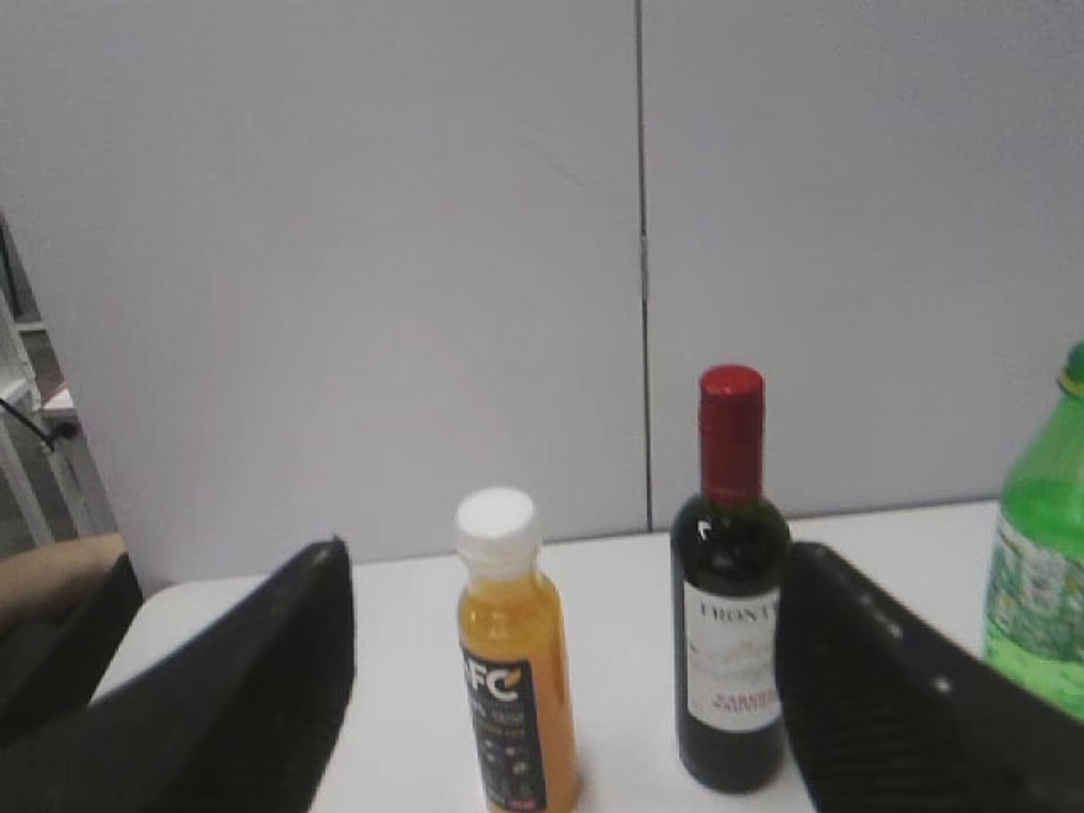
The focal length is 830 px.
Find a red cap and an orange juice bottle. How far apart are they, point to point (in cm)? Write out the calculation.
Red cap: at (732, 434), depth ≈ 35.6 cm
Orange juice bottle: at (515, 652), depth ≈ 37.7 cm
Difference in the image plane ≈ 13.7 cm
Depth difference = 37.7 − 35.6 = 2.1 cm
Distance = √(difference in the image plane² + depth difference²) = √(13.7² + 2.1²) = 13.9 cm
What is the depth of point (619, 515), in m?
0.66
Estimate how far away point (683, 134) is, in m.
0.53
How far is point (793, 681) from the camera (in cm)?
11.1
